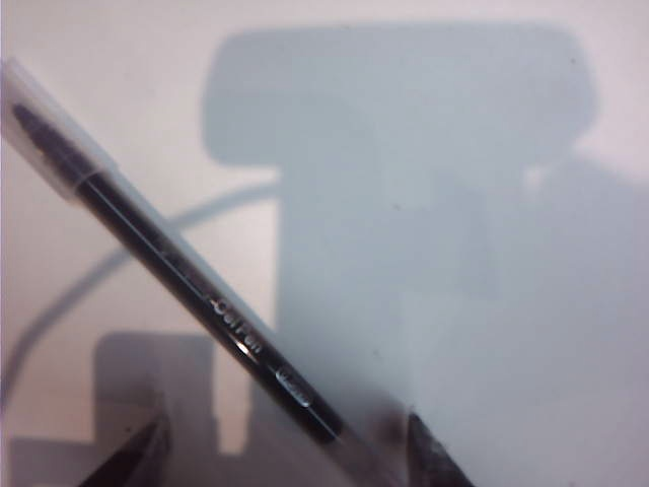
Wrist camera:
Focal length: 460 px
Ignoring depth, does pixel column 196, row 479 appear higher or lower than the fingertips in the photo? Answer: Lower.
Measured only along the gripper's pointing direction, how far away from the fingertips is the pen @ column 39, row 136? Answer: Approx. 0.040 meters.
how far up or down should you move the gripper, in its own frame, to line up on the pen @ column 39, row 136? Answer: 0.047 meters up.
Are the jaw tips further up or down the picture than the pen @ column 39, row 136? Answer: Down.
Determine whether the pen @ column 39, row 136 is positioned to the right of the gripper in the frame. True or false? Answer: False
